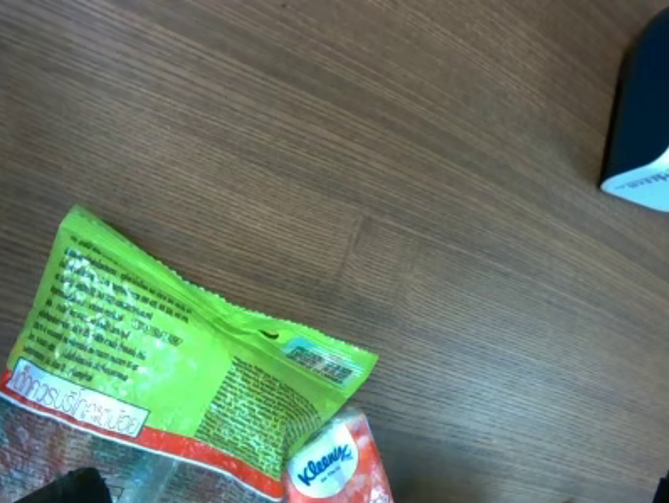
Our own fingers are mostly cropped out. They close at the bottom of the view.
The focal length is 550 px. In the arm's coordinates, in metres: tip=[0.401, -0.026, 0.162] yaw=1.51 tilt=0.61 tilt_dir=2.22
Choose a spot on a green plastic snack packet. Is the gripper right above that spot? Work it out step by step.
Green plastic snack packet: pixel (167, 387)
Spot straight below the gripper: (223, 364)
Offset right in the image ≈ -0.021 m
Offset up in the image ≈ -0.007 m
Image right, in the arm's axes = (cos(yaw), sin(yaw)) = (cos(1.51), sin(1.51)) = (0.061, 0.998)
Image up, in the arm's axes = (-sin(yaw), cos(yaw)) = (-0.998, 0.061)
Move = offset right × image right + offset up × image up = -0.021 × (0.061, 0.998) + (-0.007) × (-0.998, 0.061) = (0.006, -0.021) m
New position = tip + move = (0.401, -0.026) + (0.006, -0.021) = (0.407, -0.047) m
Distance to move = √(0.006² + (-0.021)²) = 0.022 m
Lined up (within 0.02 m)? 0.022 ≥ 0.02, so no
